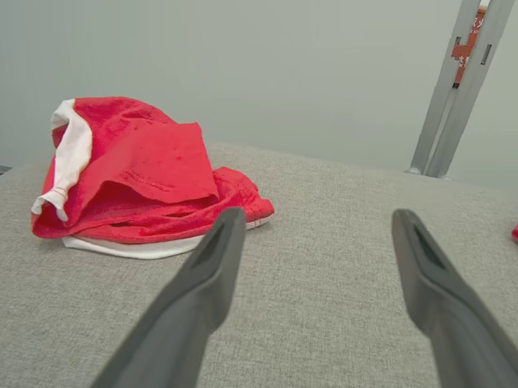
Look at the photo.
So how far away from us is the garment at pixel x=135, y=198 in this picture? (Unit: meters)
0.276 meters
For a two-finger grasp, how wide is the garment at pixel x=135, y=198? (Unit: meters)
0.178 meters
